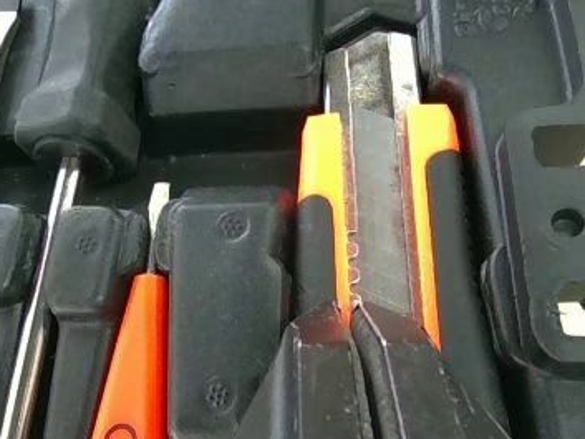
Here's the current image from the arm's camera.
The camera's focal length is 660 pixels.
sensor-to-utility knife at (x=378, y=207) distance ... 4.5 inches.
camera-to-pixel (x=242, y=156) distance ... 5.5 inches.
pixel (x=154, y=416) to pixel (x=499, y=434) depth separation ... 1.2 inches.
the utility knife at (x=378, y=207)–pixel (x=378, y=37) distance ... 1.5 inches.
